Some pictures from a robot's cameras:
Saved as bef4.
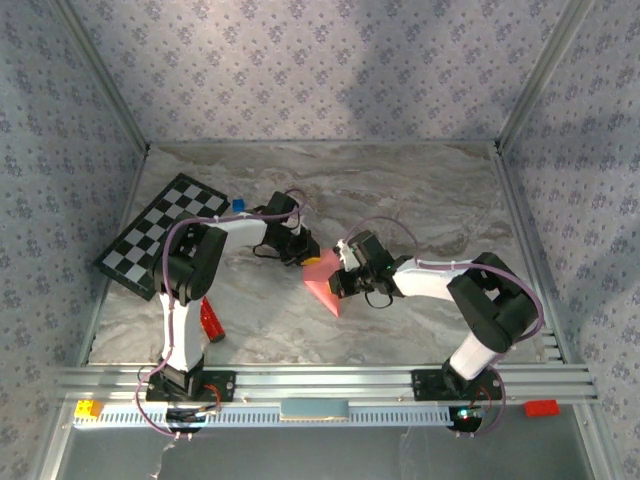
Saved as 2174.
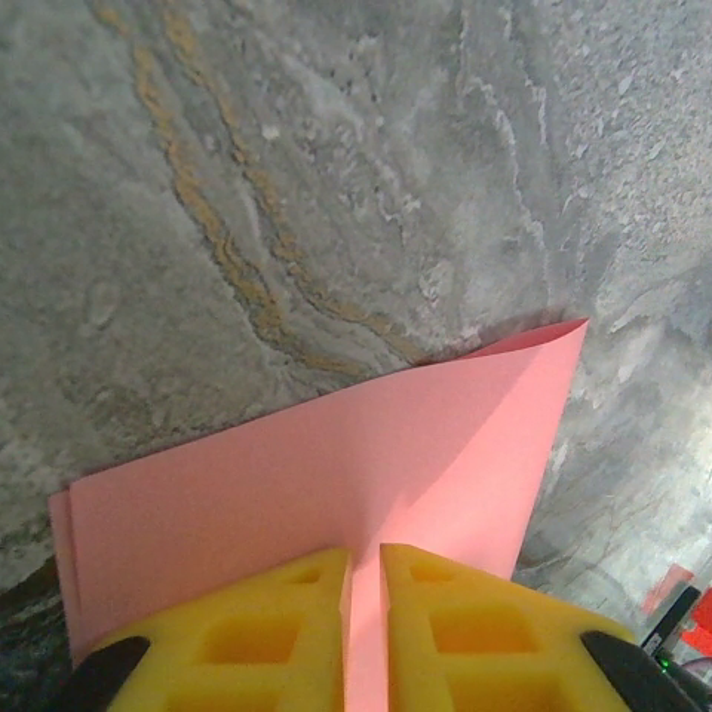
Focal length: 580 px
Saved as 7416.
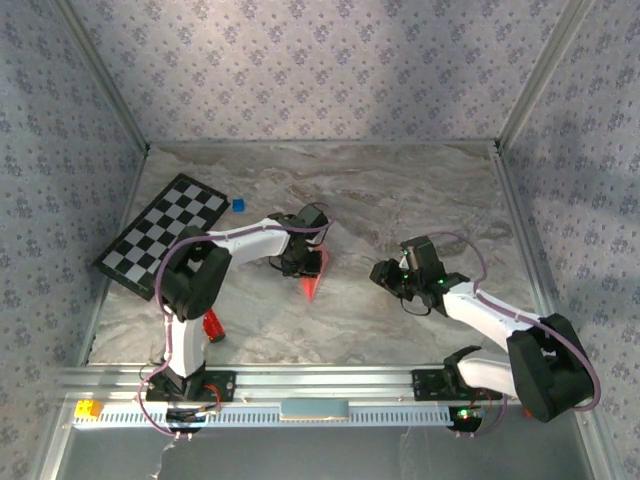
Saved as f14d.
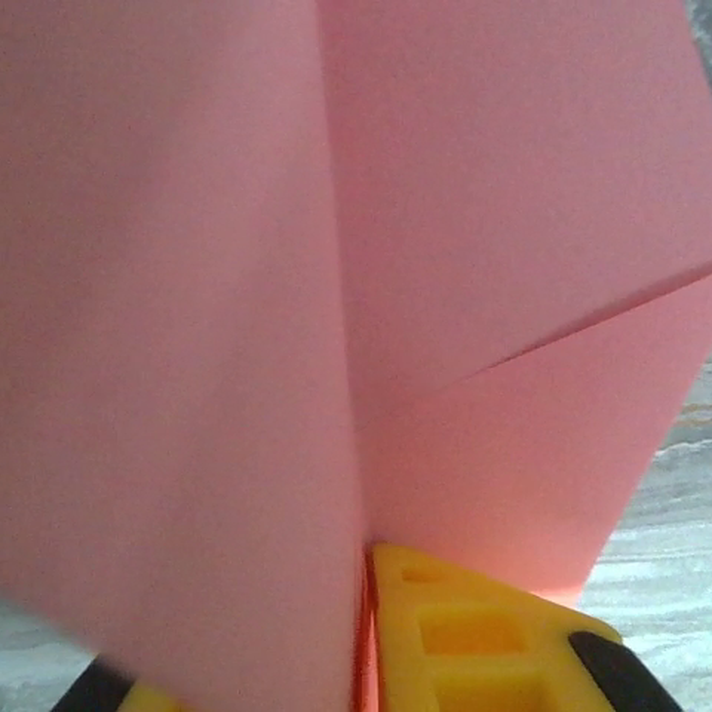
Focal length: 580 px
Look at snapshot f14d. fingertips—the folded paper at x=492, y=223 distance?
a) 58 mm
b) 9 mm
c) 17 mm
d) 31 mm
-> a
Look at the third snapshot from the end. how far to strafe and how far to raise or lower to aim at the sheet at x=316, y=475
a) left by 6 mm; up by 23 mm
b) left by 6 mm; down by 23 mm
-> a
